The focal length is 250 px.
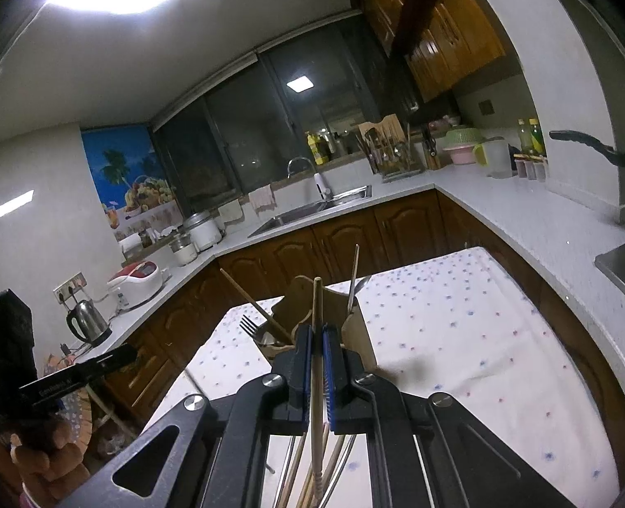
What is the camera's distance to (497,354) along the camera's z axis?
277 millimetres

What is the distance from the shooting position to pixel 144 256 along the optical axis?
1.621 m

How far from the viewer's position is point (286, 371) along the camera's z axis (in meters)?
0.084

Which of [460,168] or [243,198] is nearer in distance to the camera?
[460,168]

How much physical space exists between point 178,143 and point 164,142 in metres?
0.199

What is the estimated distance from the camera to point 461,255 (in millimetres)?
561

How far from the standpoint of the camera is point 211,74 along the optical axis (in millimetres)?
1737

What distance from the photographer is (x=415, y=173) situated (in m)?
1.516

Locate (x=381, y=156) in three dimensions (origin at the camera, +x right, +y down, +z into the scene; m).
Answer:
(0.434, -0.623, 1.496)

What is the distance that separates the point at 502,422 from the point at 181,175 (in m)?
2.752

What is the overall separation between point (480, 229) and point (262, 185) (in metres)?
1.820

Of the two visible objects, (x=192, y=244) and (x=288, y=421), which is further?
(x=192, y=244)

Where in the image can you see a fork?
(249, 324)

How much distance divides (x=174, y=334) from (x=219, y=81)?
2.058m

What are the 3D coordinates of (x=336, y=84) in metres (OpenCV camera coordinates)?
(0.188, -1.347, 1.683)

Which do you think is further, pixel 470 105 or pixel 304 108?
pixel 304 108

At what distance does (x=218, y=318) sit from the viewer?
1.526 meters

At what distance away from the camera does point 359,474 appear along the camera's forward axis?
21.3cm
